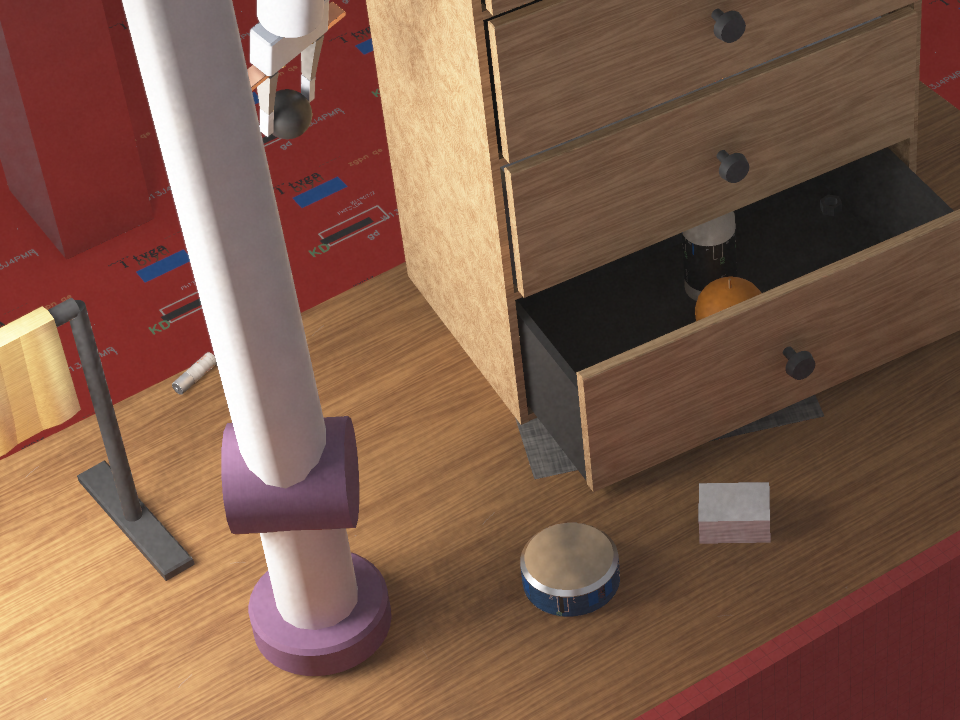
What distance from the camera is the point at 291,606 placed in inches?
84.81

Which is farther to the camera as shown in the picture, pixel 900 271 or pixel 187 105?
pixel 900 271

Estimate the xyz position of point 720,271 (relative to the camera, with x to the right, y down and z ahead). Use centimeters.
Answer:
(22.8, -8.4, 241.9)

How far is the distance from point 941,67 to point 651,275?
1624 mm

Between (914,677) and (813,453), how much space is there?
29.0 cm

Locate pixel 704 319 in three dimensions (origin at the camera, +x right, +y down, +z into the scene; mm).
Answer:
(196, -35, 2228)

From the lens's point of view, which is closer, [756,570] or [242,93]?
[242,93]

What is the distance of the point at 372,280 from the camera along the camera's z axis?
8.309 feet

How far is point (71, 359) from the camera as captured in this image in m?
3.672

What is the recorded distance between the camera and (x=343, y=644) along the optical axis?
2.156 metres

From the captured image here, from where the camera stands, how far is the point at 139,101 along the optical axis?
13.430 feet

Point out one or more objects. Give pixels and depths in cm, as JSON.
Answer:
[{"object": "battery", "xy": [194, 373], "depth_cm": 244.2}, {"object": "can", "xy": [570, 569], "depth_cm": 219.0}]

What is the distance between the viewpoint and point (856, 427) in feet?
7.635

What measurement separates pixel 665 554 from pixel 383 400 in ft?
1.093

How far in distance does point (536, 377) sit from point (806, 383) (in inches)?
9.74

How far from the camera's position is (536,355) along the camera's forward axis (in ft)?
7.516

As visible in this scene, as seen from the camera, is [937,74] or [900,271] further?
[937,74]

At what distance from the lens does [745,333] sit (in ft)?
7.381
